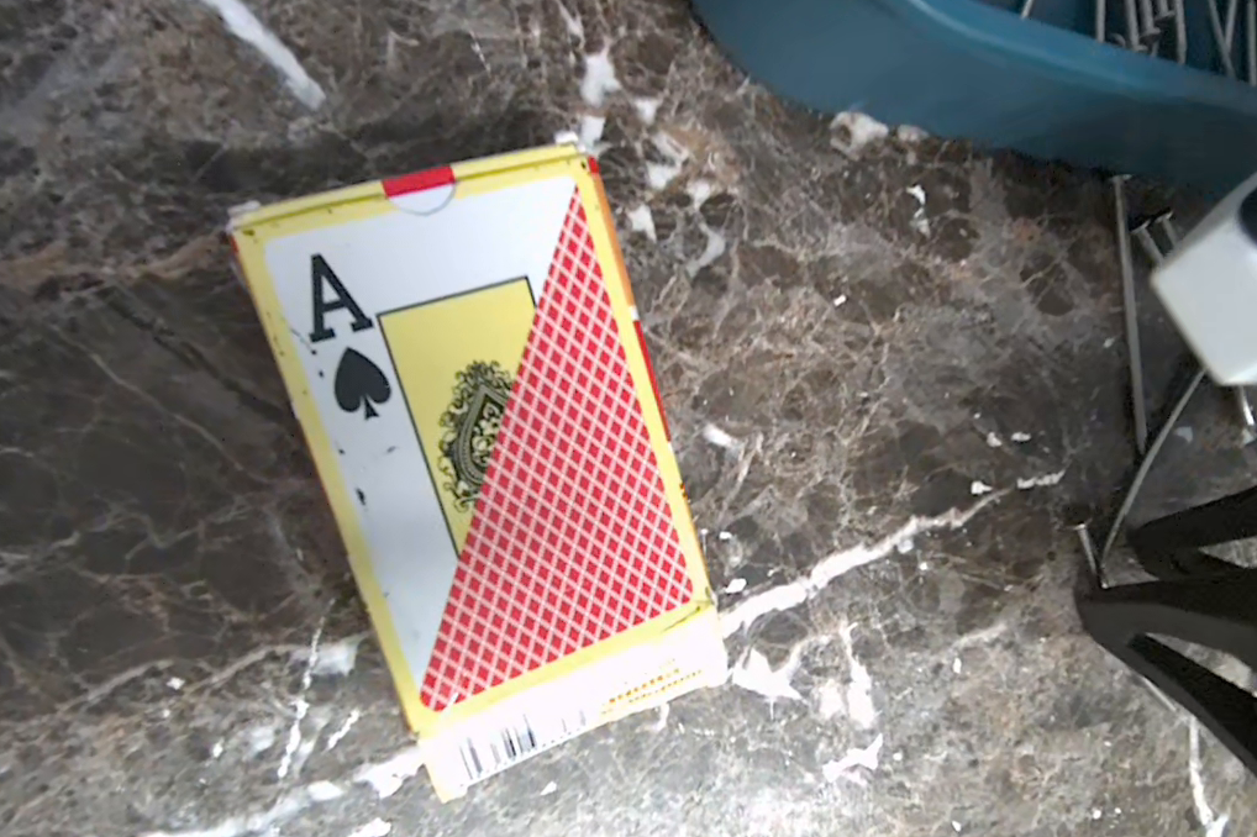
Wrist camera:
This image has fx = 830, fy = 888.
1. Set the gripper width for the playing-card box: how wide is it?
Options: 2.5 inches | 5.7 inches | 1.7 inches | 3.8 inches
2.5 inches
